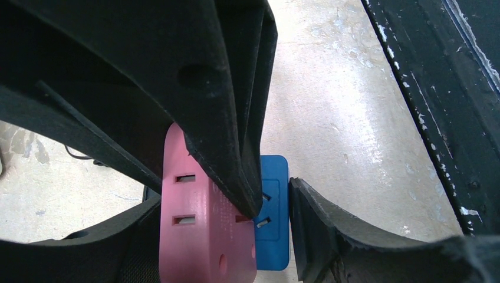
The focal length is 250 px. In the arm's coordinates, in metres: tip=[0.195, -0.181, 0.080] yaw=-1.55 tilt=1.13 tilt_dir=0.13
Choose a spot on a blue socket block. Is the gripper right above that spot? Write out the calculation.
Blue socket block: pixel (271, 220)
Spot straight below the gripper: (240, 185)
Gap right in the image ≈ 0.020 m
Gap up in the image ≈ -0.019 m
Image right, in the arm's axes = (cos(yaw), sin(yaw)) = (cos(-1.55), sin(-1.55)) = (0.021, -1.000)
Image up, in the arm's axes = (-sin(yaw), cos(yaw)) = (1.000, 0.021)
Move = gap right × image right + gap up × image up = 0.020 × (0.021, -1.000) + (-0.019) × (1.000, 0.021) = (-0.019, -0.020) m
New position = tip + move = (0.195, -0.181) + (-0.019, -0.020) = (0.176, -0.201) m
Distance to move = √((-0.019)² + (-0.020)²) = 0.028 m
Lined up (within 0.02 m)? 0.028 ≥ 0.02, so no
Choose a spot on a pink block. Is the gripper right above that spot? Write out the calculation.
Pink block: pixel (207, 237)
Spot straight below the gripper: (240, 185)
Gap right in the image ≈ 0.011 m, after correcting for the viewing angle (in raw pixels, the point is left of the landing spot)
Gap up in the image ≈ -0.023 m
Image right, in the arm's axes = (cos(yaw), sin(yaw)) = (cos(-1.55), sin(-1.55)) = (0.021, -1.000)
Image up, in the arm's axes = (-sin(yaw), cos(yaw)) = (1.000, 0.021)
Move = gap right × image right + gap up × image up = 0.011 × (0.021, -1.000) + (-0.023) × (1.000, 0.021) = (-0.023, -0.011) m
New position = tip + move = (0.195, -0.181) + (-0.023, -0.011) = (0.172, -0.192) m
Distance to move = √((-0.023)² + (-0.011)²) = 0.025 m
Lined up (within 0.02 m)? 0.025 ≥ 0.02, so no
